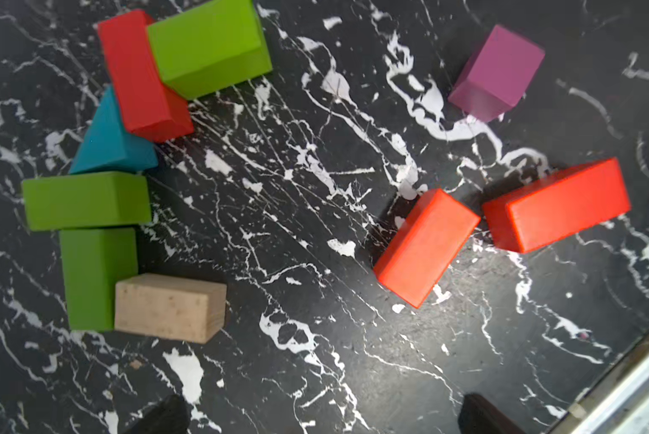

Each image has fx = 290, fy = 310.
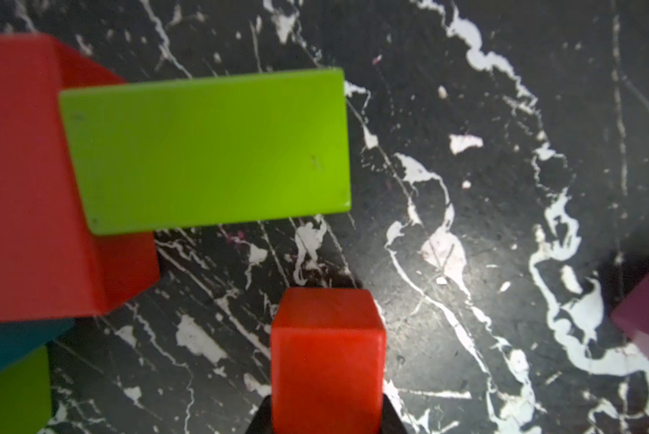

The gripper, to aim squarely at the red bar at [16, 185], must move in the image up.
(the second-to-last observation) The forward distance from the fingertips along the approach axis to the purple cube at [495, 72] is 10.7 cm.
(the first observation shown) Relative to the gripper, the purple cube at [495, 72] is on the right.
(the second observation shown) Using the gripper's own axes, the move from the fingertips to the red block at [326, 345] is 0.0 cm to the right, 3.8 cm up and 1.0 cm back.
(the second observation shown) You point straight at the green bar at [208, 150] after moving 2.6 cm to the left and 7.8 cm up.
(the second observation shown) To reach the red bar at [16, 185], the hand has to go left.
